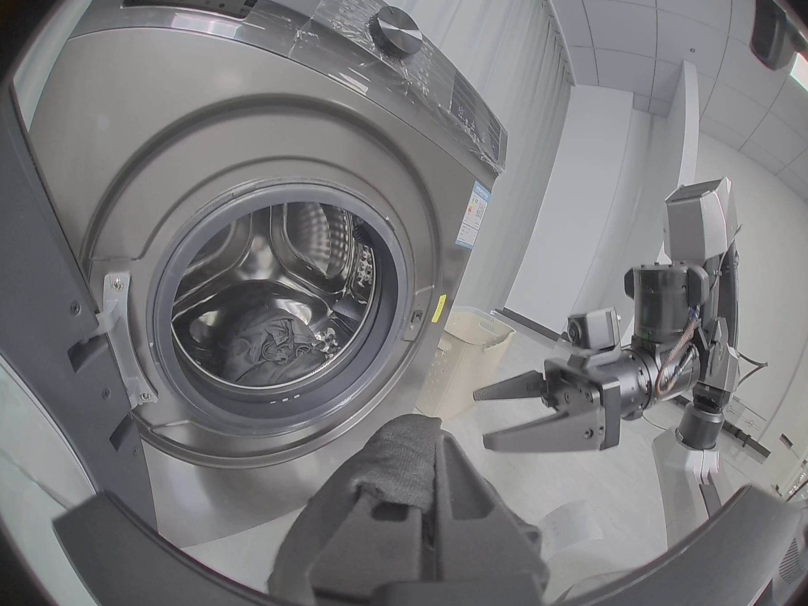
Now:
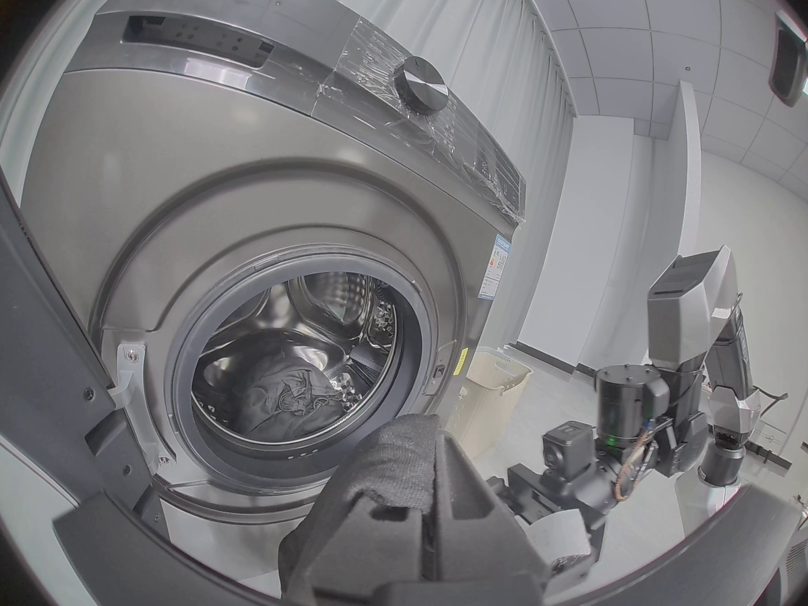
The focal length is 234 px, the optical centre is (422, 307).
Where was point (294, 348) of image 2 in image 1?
[278, 301]
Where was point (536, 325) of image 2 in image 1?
[523, 291]
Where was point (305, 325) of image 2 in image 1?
[288, 278]
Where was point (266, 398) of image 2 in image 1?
[249, 348]
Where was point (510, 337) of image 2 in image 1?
[496, 303]
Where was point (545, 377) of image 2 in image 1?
[529, 342]
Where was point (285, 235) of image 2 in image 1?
[261, 166]
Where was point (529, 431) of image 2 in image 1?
hidden
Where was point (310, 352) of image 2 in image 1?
[294, 305]
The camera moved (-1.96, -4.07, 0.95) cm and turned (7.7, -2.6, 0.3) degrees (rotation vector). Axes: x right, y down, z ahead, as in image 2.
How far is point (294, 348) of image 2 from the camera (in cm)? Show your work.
Match in image 1: (278, 301)
Lens distortion: too large to triangulate
Depth ≈ 50.8 cm
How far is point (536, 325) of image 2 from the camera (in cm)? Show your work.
Match in image 1: (523, 291)
Lens distortion: small
Corrected for the turn = (523, 291) rotated by (-7.7, 2.6, -0.3) degrees = (536, 322)
Disparity in y = 322 - 325 = -3 px, too small to triangulate
Depth ≈ 233.7 cm
